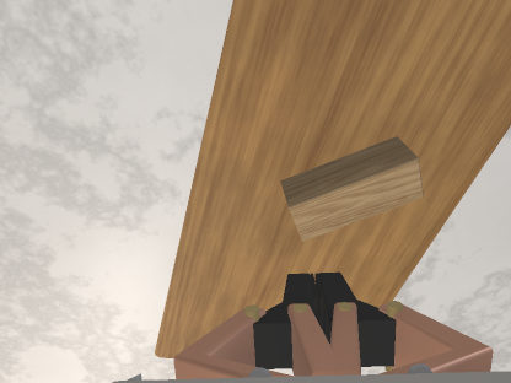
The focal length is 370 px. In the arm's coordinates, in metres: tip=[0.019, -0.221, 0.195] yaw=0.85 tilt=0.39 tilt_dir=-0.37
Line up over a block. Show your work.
Block: pixel (353, 188)
Going straight down, the gripper lands at: (265, 131)
Gap right in the image ≈ 0.058 m
Gap up in the image ≈ -0.034 m
Image right, in the arm's axes = (cos(yaw), sin(yaw)) = (cos(0.85), sin(0.85)) = (0.660, 0.751)
Image up, in the arm's axes = (-sin(yaw), cos(yaw)) = (-0.751, 0.660)
Move = gap right × image right + gap up × image up = 0.058 × (0.660, 0.751) + (-0.034) × (-0.751, 0.660) = (0.064, 0.021) m
Target = tip + move = (0.019, -0.221) + (0.064, 0.021) = (0.083, -0.200) m
Distance to move = √(0.064² + 0.021²) = 0.067 m
Lined up to begin with (within 0.02 m)? 0.067 ≥ 0.02, so no
